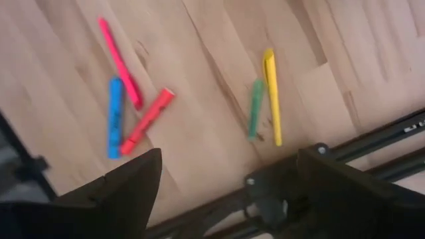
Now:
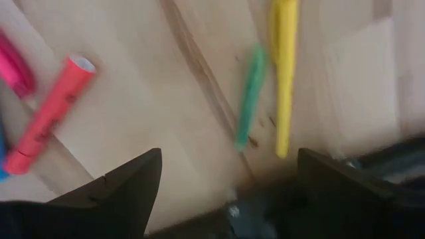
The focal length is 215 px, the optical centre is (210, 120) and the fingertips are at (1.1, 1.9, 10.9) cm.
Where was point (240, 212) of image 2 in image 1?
[255, 181]
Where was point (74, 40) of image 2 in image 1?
[166, 80]
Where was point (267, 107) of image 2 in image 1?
[266, 115]
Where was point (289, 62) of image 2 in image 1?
[274, 86]
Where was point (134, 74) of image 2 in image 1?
[193, 97]
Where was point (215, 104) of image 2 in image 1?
[236, 113]
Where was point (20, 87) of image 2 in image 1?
[138, 104]
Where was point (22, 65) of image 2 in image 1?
[139, 93]
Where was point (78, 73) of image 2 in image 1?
[168, 95]
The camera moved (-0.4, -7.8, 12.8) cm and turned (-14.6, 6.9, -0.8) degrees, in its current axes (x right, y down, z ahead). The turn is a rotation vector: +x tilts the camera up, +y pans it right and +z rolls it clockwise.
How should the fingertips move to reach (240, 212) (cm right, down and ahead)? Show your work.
In image 1: (255, 181)
Lens distortion: small
With the camera's turn undone = (255, 181) rotated by (14.6, -6.9, 0.8) degrees = (227, 124)
Parallax in y = 124 - 212 = -88 px
Pixels from centre = 124 - 120 = 4 px
Depth = (focal length × move down - pixels from centre × move ahead) / parallax = (215 × (-7.8) - 4 × 12.8) / (-88) = (-1677 - 51.2) / (-88) = -1728.2 / (-88) = 19.6 cm
Right of the camera = (x - centre x) × depth / focal length = (240 - 210) × 19.6 / 215 = 2.7 cm
Down from the camera = (y - centre y) × depth / focal length = (212 - 120) × 19.6 / 215 = 8.4 cm
From the fingertips = (right, down, depth) - fingertips = (2.7, 8.4, 19.6) - (1.1, 1.9, 10.9) = (1.6, 6.5, 8.7) cm
Between the fingers? no
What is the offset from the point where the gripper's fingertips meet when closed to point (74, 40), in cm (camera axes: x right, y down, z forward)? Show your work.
In image 1: (166, 80)
Lens distortion: small
With the camera's turn undone = (166, 80) rotated by (14.6, -6.9, 0.8) degrees = (134, 16)
Parallax in x = 134 - 74 = 60 px
Pixels from centre = 134 - 210 = -76 px
Depth = (focal length × move right - pixels from centre × move ahead) / parallax = (215 × (-0.4) - (-76) × 12.8) / 60 = (-86 - (-972.8)) / 60 = 886.8 / 60 = 14.8 cm
Right of the camera ≈ -9.5 cm
Down from the camera ≈ -5.6 cm
From the fingertips = (right, down, depth) - fingertips = (-9.5, -5.6, 14.8) - (1.1, 1.9, 10.9) = (-10.6, -7.5, 3.9) cm
Between the fingers? no
